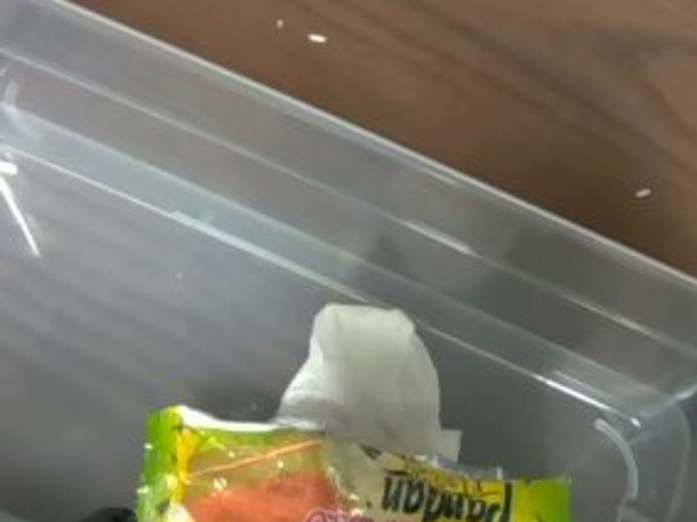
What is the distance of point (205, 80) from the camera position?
0.243 metres

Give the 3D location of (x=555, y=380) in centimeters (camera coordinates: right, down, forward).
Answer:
(8.0, 4.6, 30.2)

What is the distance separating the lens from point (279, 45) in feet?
1.222

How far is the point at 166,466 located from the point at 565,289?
0.137m

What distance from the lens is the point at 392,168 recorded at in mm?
236

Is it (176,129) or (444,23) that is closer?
(176,129)

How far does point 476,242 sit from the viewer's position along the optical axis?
24.6 cm

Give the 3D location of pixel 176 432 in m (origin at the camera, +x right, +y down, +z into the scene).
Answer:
(-0.053, 0.054, 0.268)

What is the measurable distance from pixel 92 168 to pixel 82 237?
28 mm

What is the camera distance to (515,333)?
30.0cm

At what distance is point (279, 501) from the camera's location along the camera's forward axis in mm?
256

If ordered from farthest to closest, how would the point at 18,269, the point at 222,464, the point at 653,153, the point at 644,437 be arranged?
the point at 653,153 → the point at 18,269 → the point at 644,437 → the point at 222,464

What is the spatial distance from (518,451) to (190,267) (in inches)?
5.64

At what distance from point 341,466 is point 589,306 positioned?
0.093 meters

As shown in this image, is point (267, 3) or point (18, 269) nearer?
point (18, 269)

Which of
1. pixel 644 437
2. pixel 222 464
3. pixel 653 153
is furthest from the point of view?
pixel 653 153

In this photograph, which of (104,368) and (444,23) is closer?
(104,368)

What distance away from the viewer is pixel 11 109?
326 millimetres

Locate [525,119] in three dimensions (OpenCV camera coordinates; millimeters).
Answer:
(82, -65, 361)

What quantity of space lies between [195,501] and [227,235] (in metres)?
0.108

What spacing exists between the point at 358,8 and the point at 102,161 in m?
0.137

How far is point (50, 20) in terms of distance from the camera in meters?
0.254

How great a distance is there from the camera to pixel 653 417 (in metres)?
0.290
